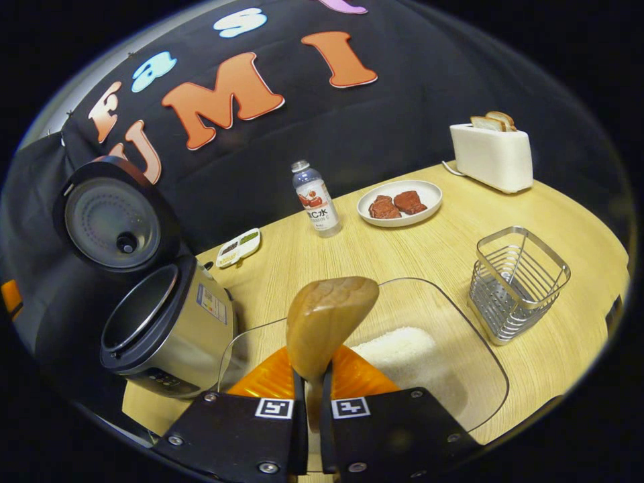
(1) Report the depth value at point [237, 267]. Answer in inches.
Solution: 20.5
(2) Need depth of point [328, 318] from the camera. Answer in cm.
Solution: 7.9
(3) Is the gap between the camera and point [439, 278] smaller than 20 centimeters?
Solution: No.
